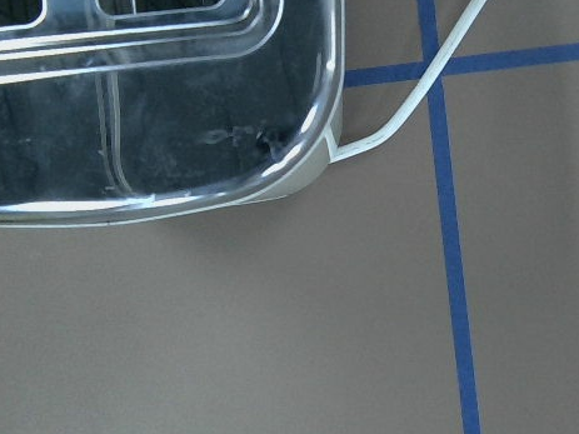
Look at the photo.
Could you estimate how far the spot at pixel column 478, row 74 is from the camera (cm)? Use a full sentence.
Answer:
The scene depth at the spot at pixel column 478, row 74 is 33.4 cm.
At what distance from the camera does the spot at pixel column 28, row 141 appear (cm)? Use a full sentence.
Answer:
The estimated depth of the spot at pixel column 28, row 141 from the camera is 17.0 cm.
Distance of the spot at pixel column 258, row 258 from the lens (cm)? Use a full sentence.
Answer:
The camera is separated from the spot at pixel column 258, row 258 by 35.2 cm.
